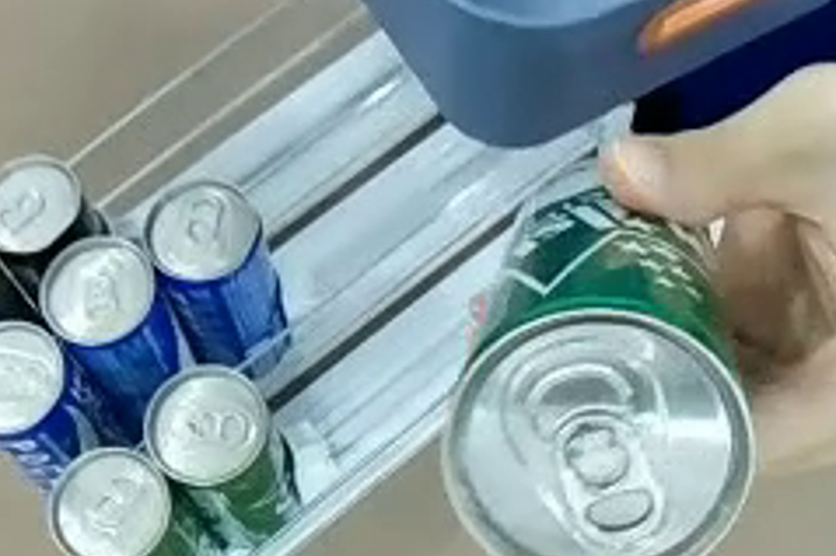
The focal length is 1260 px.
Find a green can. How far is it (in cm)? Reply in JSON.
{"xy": [208, 431], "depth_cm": 51.5}
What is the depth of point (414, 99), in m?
0.72
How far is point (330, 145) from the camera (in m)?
0.71
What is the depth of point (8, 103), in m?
0.73
